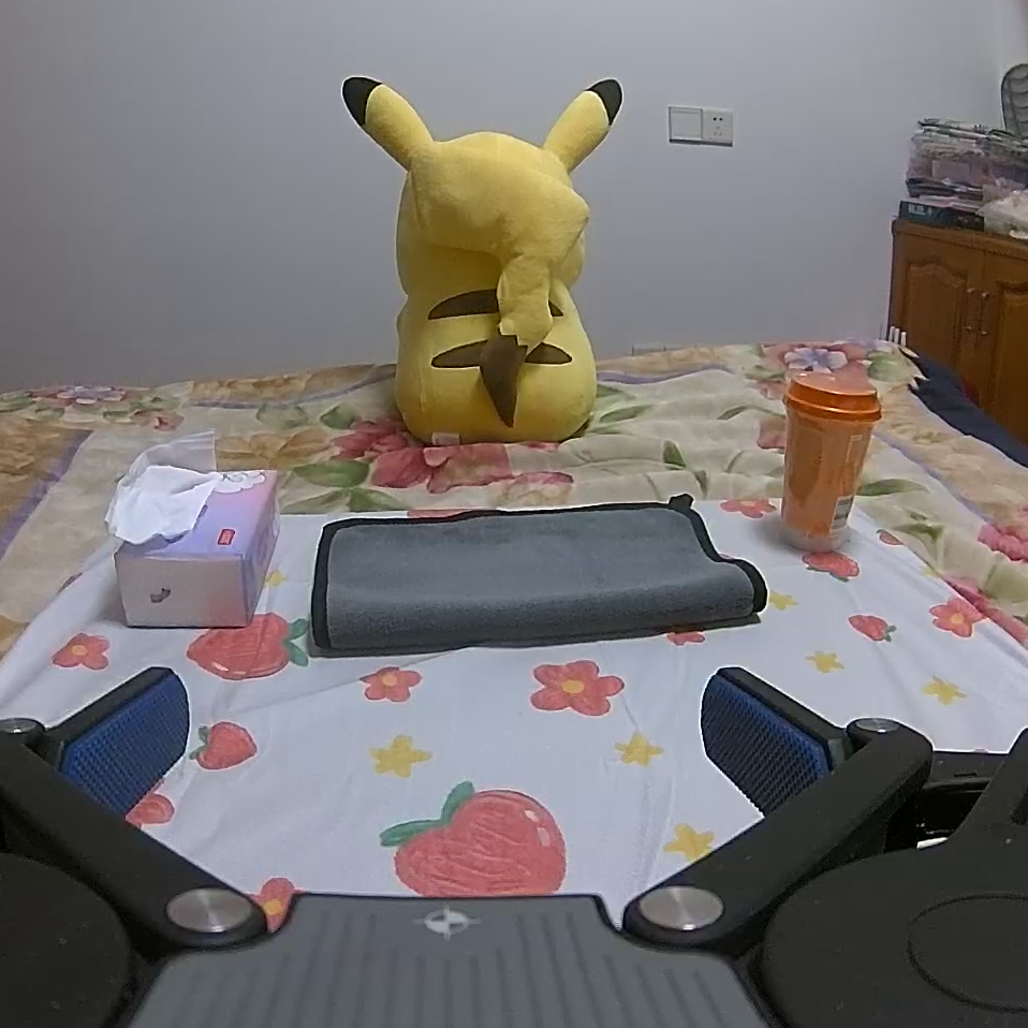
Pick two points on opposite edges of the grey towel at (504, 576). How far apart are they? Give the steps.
True size ≈ 28.7 cm
Edges: (314, 589), (745, 561)
Size in pixels = √((745 - 314)² + (589 - 561)²) = 432 px
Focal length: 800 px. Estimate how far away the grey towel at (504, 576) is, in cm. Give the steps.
Depth = focal length · true size / size in pixels = 800 · 28.7 / 432 = 53.1 cm
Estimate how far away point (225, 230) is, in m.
1.684
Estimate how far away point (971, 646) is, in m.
0.443
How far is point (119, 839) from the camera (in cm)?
7.1
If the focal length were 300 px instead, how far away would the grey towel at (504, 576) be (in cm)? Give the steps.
Depth = focal length · true size / size in pixels = 300 · 28.7 / 432 = 19.9 cm
